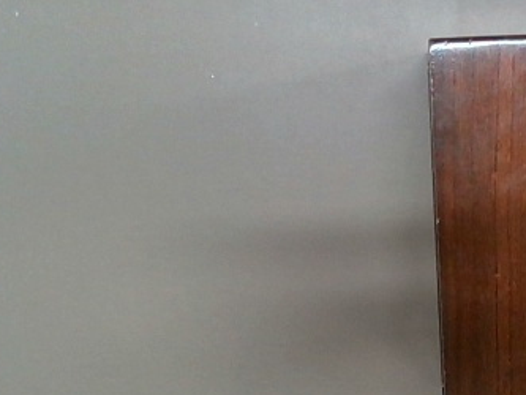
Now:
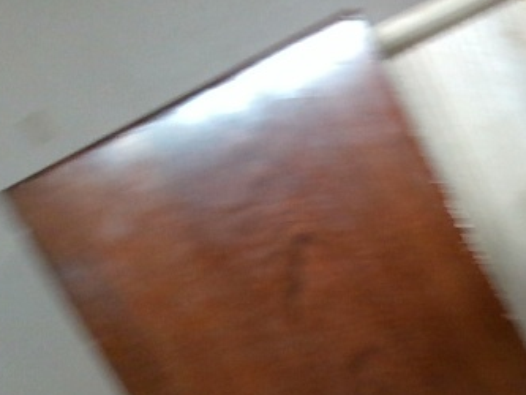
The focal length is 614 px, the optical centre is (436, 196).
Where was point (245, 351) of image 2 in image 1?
out of view
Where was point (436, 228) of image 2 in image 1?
out of view
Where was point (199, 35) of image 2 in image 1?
out of view
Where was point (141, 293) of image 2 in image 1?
[508, 195]
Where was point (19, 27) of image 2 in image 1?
out of view
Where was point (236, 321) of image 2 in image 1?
out of view
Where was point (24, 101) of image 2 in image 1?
out of view
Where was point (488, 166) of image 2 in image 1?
out of view
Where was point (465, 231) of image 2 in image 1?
out of view
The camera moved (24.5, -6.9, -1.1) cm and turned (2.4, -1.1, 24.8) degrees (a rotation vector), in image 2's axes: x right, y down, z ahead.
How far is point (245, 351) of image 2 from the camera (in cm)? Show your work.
Match in image 1: out of view, so can't triangulate
Estimated depth: about 40.8 cm
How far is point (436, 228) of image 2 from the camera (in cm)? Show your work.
Match in image 1: out of view, so can't triangulate
Estimated depth: about 40.7 cm
